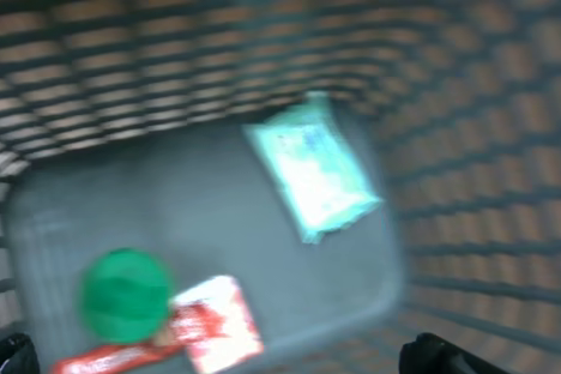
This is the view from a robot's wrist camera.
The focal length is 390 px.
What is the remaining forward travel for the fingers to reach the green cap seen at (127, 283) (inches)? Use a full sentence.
Projected onto the approach axis, the distance from the fingertips to the green cap seen at (127, 283) comes to 6.0 in.

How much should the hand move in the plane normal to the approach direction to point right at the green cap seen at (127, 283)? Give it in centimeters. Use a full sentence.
The alignment correction needed for the green cap seen at (127, 283) in the gripper's own frame is 6.8 cm left and 8.9 cm down.

